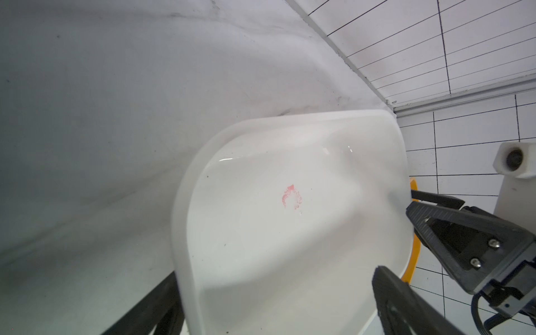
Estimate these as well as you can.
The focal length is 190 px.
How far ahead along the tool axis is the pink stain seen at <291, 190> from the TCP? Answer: Estimated 0.104 m.
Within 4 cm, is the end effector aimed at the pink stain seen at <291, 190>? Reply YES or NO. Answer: YES.
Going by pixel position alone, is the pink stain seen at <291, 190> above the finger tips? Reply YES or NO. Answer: YES.
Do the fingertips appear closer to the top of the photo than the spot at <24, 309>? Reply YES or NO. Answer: YES.
